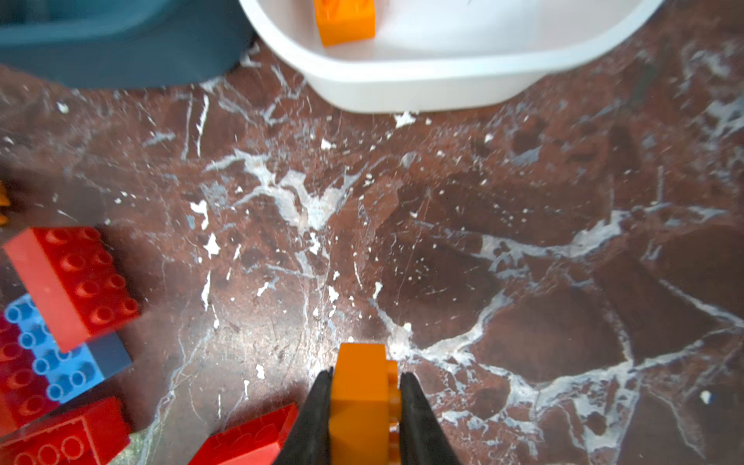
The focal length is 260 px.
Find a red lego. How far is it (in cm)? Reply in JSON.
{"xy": [63, 264], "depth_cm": 14.3}
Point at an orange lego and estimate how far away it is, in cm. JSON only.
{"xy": [345, 18], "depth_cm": 13.5}
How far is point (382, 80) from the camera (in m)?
0.096
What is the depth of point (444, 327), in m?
0.164
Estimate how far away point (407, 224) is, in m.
0.162
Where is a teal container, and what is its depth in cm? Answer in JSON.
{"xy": [114, 44], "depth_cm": 10.9}
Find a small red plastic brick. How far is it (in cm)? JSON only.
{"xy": [83, 436], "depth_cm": 15.4}
